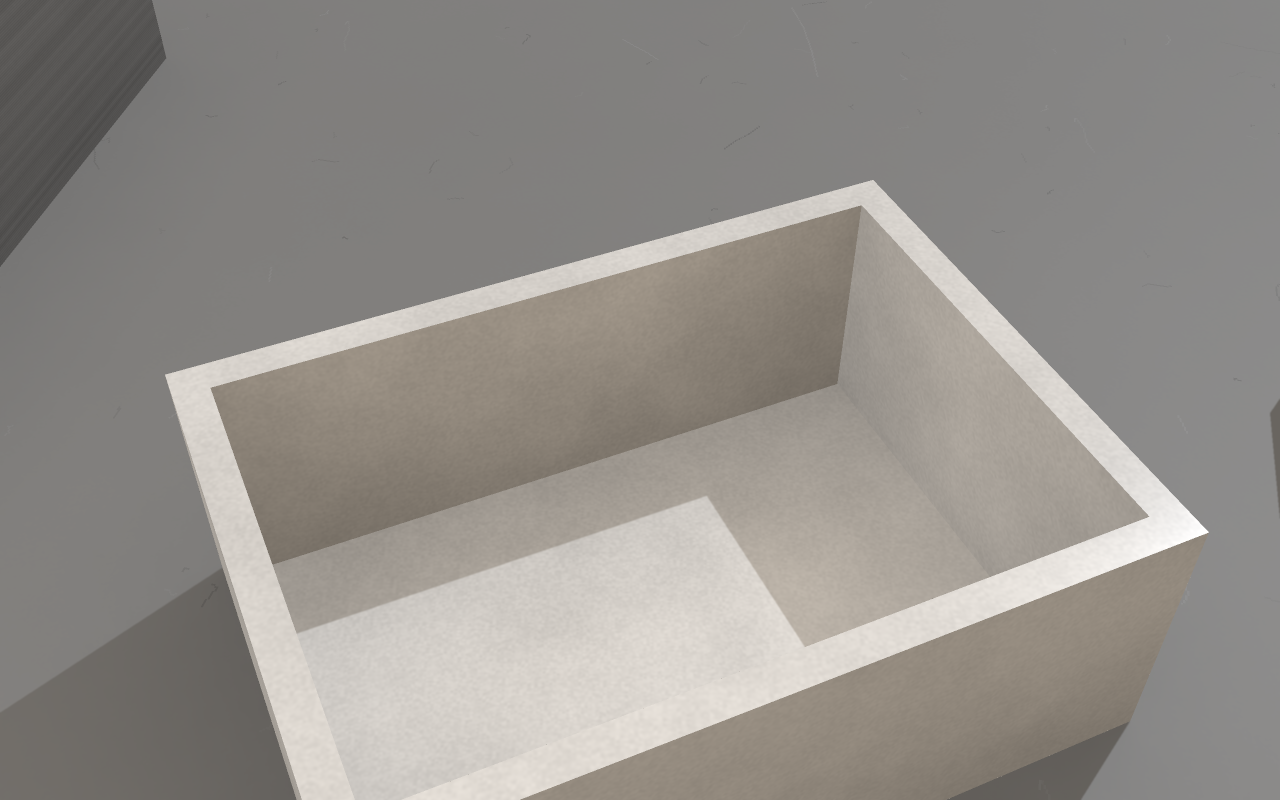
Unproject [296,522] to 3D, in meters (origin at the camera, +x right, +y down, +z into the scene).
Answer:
(-0.057, 0.020, 0.245)

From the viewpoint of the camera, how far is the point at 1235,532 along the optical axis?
0.26 metres

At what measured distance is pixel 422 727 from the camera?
8.93 inches

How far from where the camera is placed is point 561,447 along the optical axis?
26.1 cm

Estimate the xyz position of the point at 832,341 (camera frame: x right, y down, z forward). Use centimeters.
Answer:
(3.6, -1.1, 27.3)

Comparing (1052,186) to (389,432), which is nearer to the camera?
(389,432)

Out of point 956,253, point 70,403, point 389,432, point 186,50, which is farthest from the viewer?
point 186,50

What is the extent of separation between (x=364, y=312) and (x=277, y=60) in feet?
0.34

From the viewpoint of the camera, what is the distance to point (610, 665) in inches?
9.26

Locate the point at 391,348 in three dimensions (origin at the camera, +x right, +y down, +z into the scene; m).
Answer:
(-0.039, -0.008, 0.229)

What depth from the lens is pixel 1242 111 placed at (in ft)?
1.17

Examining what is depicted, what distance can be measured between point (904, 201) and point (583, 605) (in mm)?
134

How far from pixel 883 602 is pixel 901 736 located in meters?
0.04

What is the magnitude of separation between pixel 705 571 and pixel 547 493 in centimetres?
3.3

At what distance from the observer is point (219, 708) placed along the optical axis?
233mm

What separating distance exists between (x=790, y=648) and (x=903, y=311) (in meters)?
0.06

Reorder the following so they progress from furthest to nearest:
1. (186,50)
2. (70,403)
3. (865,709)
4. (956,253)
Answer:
(186,50), (956,253), (70,403), (865,709)

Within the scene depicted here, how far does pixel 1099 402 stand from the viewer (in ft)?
0.93

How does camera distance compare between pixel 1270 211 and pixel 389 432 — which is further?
pixel 1270 211

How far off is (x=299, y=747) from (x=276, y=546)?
0.251 ft

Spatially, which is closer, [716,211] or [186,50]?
[716,211]

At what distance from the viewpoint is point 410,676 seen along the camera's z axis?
0.766 ft

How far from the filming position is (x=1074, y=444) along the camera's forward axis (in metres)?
0.21
